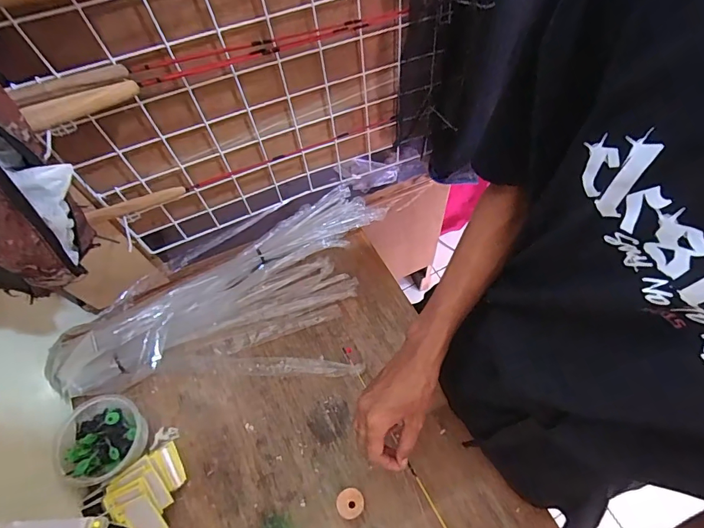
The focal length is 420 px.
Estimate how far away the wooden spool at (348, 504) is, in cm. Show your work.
Edges: (350, 487), (350, 520)
True size ≈ 4.2 cm
Apparent size = 520 - 487 = 33 px
Distance = focal length · true size / apparent size = 420 · 4.2 / 33 = 53.5 cm
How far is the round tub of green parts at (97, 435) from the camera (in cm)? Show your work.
Edges: (57, 441), (148, 441)
True size ≈ 11.9 cm
Apparent size = 148 - 57 = 91 px
Distance = focal length · true size / apparent size = 420 · 11.9 / 91 = 54.9 cm
